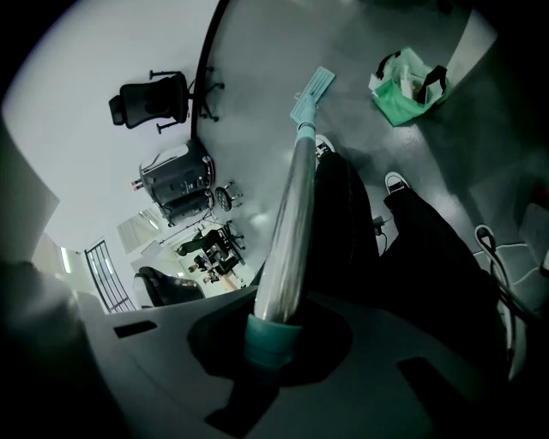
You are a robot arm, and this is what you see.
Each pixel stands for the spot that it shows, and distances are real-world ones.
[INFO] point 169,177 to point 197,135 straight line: 89 cm
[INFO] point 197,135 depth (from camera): 175 cm
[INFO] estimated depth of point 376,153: 50 cm
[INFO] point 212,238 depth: 227 cm
